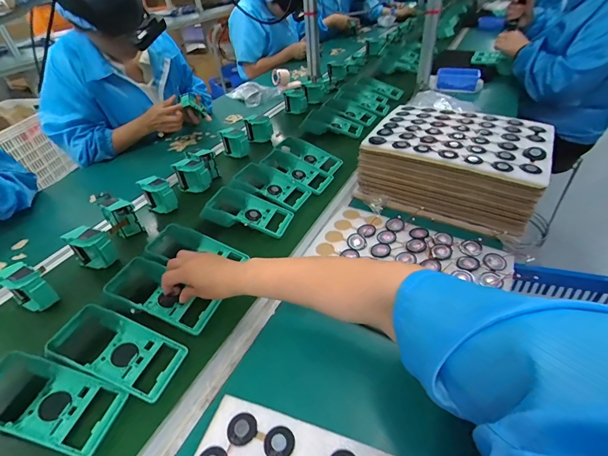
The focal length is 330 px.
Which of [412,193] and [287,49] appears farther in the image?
[287,49]

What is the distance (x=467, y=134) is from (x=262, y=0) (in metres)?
1.412

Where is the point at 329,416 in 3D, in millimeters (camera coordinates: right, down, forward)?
(36, 263, 456)

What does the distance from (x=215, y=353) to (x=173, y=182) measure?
0.492m

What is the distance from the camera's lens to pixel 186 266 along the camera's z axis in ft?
1.556

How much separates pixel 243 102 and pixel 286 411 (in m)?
1.152

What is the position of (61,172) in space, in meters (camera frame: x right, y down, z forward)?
(-1.633, -0.374, 2.194)

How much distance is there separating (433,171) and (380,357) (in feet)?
1.170

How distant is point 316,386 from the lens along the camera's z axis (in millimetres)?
474

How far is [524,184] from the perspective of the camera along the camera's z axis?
1.803 ft

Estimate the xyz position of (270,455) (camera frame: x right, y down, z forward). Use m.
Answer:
(-0.037, 0.249, 0.357)

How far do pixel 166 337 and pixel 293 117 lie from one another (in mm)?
954

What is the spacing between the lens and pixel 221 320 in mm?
515

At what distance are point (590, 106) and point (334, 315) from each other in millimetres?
1436

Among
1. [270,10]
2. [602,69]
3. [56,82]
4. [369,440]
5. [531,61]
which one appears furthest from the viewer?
[270,10]

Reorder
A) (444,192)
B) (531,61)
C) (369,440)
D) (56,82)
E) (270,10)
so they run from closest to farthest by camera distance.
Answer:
(369,440) < (444,192) < (56,82) < (531,61) < (270,10)

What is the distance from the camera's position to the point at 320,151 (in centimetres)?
88.0

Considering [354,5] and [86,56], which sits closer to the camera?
[86,56]

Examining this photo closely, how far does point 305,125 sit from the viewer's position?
97.8 cm

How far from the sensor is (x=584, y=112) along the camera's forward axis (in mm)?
1222

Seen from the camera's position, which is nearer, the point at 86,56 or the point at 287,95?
the point at 86,56

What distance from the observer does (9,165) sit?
2.726ft

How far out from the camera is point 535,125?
0.683 m
